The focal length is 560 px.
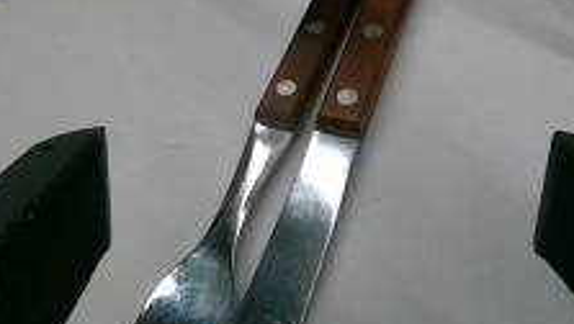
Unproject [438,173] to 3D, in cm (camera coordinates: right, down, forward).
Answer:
(4.0, 0.3, 15.0)

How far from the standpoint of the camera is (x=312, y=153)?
6.03 inches

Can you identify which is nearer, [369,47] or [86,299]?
[86,299]

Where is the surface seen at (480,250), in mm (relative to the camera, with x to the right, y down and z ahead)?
(46, 21, 137)

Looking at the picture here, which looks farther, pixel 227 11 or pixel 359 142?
pixel 227 11

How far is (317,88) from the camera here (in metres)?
0.165

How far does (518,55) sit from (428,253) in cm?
7.4

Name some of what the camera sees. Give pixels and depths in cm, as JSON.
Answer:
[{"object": "wood-handled fork", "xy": [289, 88], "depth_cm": 16.1}]

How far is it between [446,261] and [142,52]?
12.0 centimetres

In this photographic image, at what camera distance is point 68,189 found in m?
0.075

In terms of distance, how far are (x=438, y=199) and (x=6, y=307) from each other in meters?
0.110

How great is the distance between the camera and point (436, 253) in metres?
0.137

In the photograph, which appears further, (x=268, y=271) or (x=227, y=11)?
(x=227, y=11)

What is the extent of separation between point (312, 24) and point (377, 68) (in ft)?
0.091

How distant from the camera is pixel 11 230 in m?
0.061

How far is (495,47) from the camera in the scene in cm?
17.4

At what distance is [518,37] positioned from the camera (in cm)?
17.6

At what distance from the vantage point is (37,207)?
67 mm
